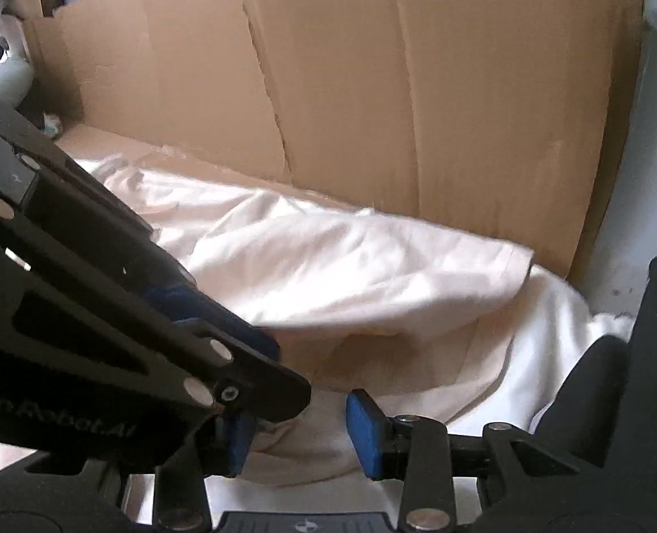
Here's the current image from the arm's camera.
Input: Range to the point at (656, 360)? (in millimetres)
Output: I'd say 126 mm.
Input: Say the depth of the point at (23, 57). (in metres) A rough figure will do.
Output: 0.55 m, roughly.
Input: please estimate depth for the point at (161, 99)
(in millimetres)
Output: The depth is 457 mm.
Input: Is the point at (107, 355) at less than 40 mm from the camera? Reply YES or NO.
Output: NO
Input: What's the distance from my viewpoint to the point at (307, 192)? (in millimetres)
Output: Maybe 355 mm.
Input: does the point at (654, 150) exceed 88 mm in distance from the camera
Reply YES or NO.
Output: YES
